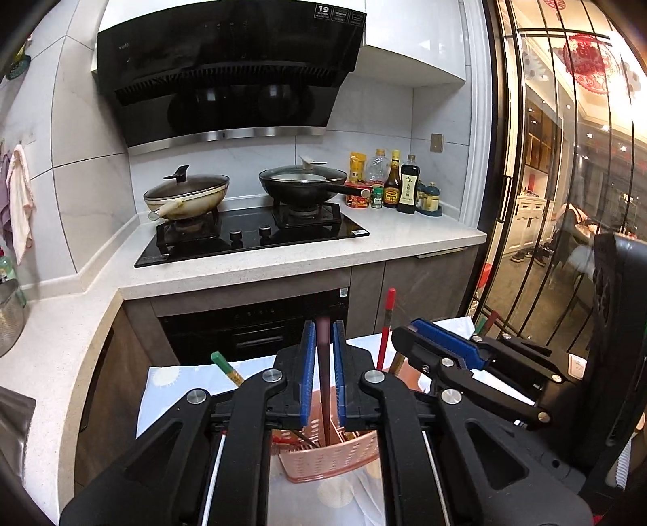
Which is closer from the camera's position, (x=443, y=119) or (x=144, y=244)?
(x=144, y=244)

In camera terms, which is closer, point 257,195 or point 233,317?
point 233,317

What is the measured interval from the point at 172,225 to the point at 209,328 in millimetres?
409

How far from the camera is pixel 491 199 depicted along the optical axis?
0.874 metres

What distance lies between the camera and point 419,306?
3.119ft

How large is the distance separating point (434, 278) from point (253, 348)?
0.708m

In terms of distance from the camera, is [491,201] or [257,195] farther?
[257,195]

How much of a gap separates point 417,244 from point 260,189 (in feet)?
2.407

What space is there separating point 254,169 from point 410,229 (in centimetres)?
71.9

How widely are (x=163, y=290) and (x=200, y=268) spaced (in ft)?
0.392

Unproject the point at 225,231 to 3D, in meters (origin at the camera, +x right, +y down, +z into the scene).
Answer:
(-0.340, -0.110, 0.814)

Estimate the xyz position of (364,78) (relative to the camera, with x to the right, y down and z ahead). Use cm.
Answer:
(20.5, -92.8, 99.4)

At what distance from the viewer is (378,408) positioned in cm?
6.7

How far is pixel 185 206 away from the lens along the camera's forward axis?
660mm

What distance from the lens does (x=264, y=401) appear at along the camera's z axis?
6.8 centimetres

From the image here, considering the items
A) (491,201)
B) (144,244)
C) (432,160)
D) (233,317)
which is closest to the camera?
(233,317)

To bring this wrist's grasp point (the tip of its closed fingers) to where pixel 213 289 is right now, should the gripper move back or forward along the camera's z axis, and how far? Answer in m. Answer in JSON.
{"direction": "forward", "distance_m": 0.475}

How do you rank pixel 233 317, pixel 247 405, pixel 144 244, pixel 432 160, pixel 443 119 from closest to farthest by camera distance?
pixel 247 405, pixel 233 317, pixel 144 244, pixel 443 119, pixel 432 160

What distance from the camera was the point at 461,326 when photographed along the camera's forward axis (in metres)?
0.502

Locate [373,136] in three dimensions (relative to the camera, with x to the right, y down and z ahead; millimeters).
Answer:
(259, -657, 1156)

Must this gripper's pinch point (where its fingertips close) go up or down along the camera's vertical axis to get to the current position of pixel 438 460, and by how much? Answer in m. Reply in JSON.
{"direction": "down", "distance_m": 0.026}

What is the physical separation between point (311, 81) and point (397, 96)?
1.917 ft

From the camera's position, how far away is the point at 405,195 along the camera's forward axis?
1043mm

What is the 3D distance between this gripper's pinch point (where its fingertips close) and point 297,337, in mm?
702

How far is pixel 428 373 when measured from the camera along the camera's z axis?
0.116 m

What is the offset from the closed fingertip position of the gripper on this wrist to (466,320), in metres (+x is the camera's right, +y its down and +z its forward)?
(0.345, 0.104, 0.391)

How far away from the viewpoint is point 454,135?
3.038 feet
